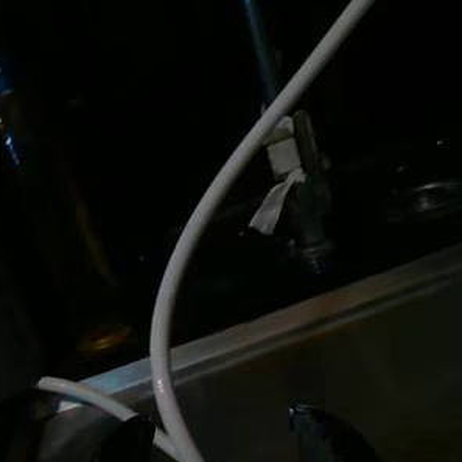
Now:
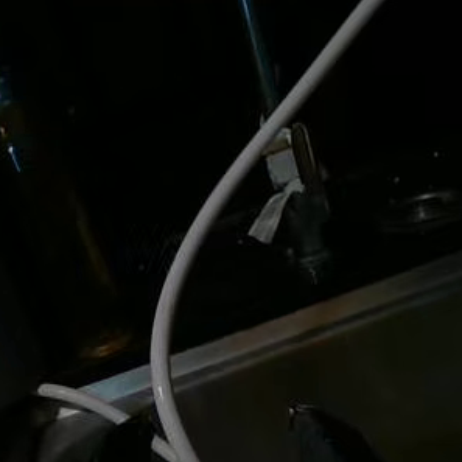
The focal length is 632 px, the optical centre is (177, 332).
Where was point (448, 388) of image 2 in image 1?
[452, 379]
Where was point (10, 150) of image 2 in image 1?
[7, 141]
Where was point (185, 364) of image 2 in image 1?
[186, 357]
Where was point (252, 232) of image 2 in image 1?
[253, 223]
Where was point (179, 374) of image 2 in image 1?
[180, 366]
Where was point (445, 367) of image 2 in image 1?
[449, 359]
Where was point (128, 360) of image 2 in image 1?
[128, 352]
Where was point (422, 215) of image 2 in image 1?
[425, 205]
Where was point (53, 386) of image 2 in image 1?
[53, 379]
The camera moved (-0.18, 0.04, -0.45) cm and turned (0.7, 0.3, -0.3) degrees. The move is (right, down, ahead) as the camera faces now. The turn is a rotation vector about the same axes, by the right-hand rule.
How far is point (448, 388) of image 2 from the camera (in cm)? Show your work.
In image 1: (452, 379)
Lens distortion: small
Corrected for the turn = (452, 379) rotated by (-0.7, -0.3, 0.3) degrees = (448, 388)
Parallax in x = 448 - 448 = 0 px, too small to triangulate
Depth by eye: about 51.6 cm
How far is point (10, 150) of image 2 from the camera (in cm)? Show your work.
In image 1: (7, 141)
Lens distortion: small
Corrected for the turn = (7, 141) rotated by (-0.7, -0.3, 0.3) degrees = (5, 148)
Parallax in x = 5 - 10 = -5 px, too small to triangulate
Depth by eye: about 46.3 cm
